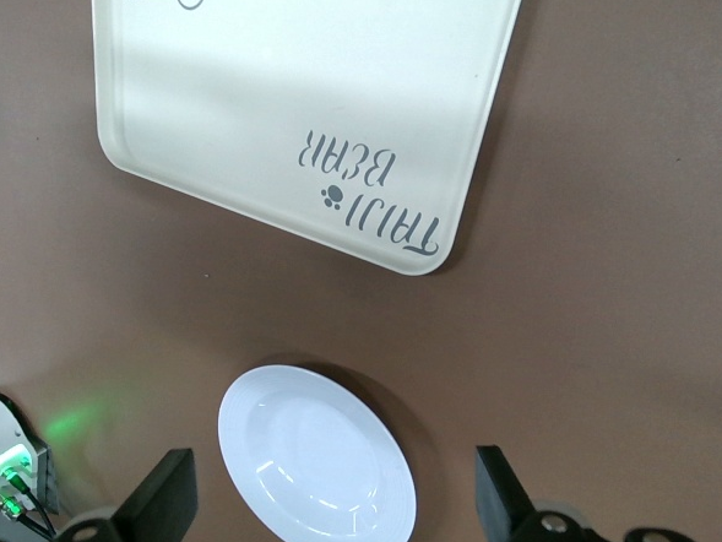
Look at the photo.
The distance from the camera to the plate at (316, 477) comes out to 0.474 m.
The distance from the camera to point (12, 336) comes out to 0.716 m.
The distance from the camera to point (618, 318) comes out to 0.314 m.
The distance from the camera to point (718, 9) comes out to 0.250 m.
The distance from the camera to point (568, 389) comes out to 0.343 m.
